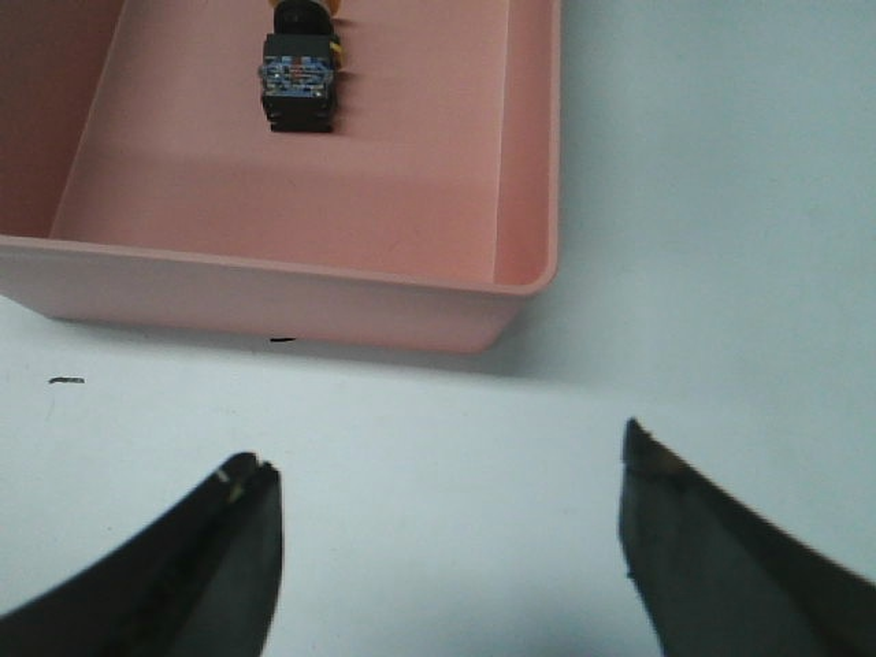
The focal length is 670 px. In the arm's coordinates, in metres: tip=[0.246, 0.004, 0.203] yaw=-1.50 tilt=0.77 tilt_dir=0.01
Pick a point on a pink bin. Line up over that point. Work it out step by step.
Pink bin: pixel (527, 205)
Where the gripper would land: (425, 566)
Error right in the picture ≈ 0.041 m
Error up in the picture ≈ 0.134 m
Picture right, in the arm's axes = (cos(yaw), sin(yaw)) = (cos(-1.50), sin(-1.50)) = (0.071, -0.997)
Picture up, in the arm's axes = (-sin(yaw), cos(yaw)) = (0.997, 0.071)
Move = error right * picture right + error up * picture up = 0.041 * (0.071, -0.997) + 0.134 * (0.997, 0.071) = (0.137, -0.031) m
Goal = tip + move = (0.246, 0.004) + (0.137, -0.031) = (0.383, -0.027) m
Distance to move = sqrt(0.137^2 + (-0.031)^2) = 0.140 m
Lined up already (within 0.02 m)? 0.140 >= 0.02, so no
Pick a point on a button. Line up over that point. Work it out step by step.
Button: pixel (303, 71)
Where the gripper would land: (425, 566)
Error right in the picture ≈ -0.062 m
Error up in the picture ≈ 0.232 m
Picture right, in the arm's axes = (cos(yaw), sin(yaw)) = (cos(-1.50), sin(-1.50)) = (0.071, -0.997)
Picture up, in the arm's axes = (-sin(yaw), cos(yaw)) = (0.997, 0.071)
Move = error right * picture right + error up * picture up = -0.062 * (0.071, -0.997) + 0.232 * (0.997, 0.071) = (0.227, 0.078) m
Goal = tip + move = (0.246, 0.004) + (0.227, 0.078) = (0.473, 0.082) m
Distance to move = sqrt(0.227^2 + 0.078^2) = 0.240 m
Lined up already (within 0.02 m)? 0.240 >= 0.02, so no
